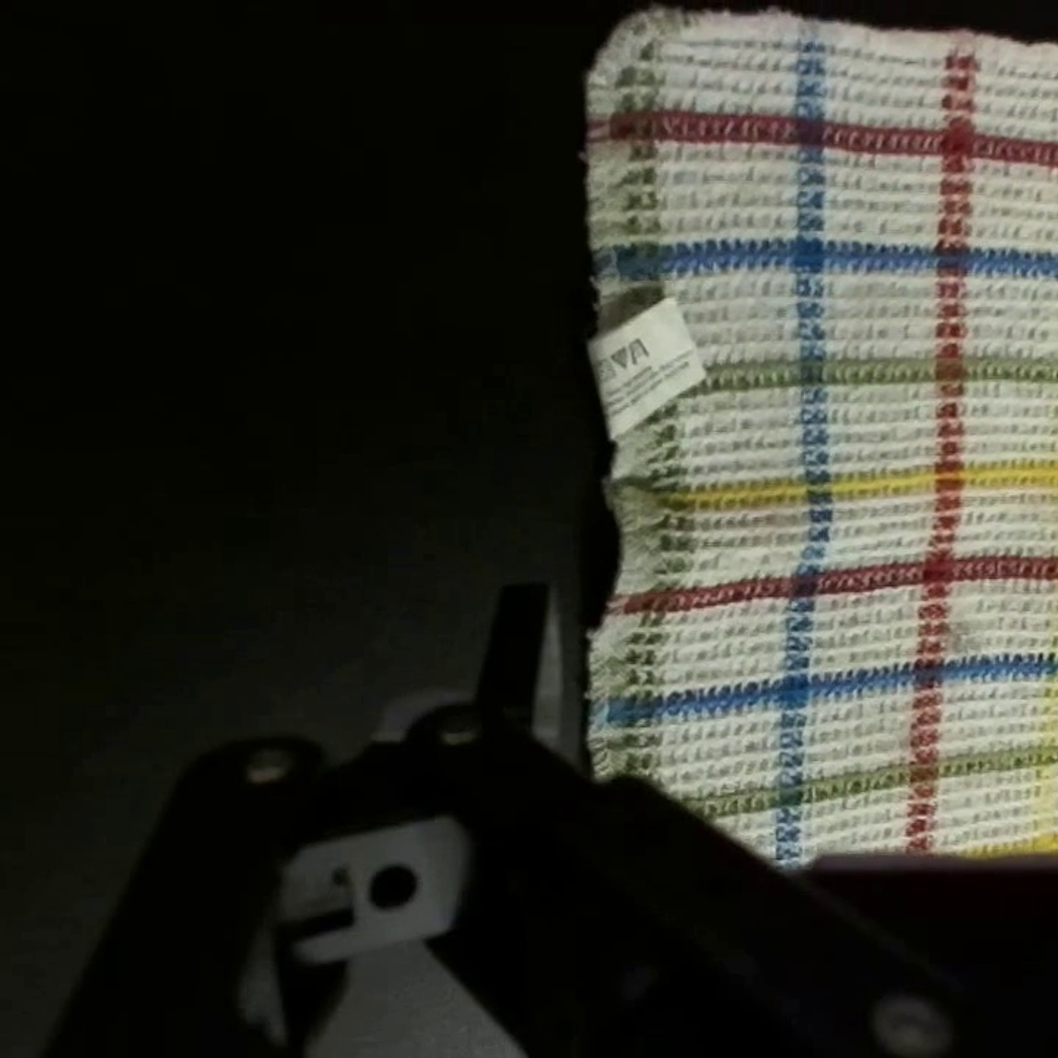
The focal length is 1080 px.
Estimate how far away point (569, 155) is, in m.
0.244
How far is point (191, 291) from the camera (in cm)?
22.1
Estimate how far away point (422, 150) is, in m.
0.233
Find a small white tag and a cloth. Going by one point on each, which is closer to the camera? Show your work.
Small white tag: at (650, 369), depth: about 25.0 cm
Cloth: at (1035, 262), depth: about 29.0 cm
Compare the depths: 25.0 < 29.0
Closer: small white tag
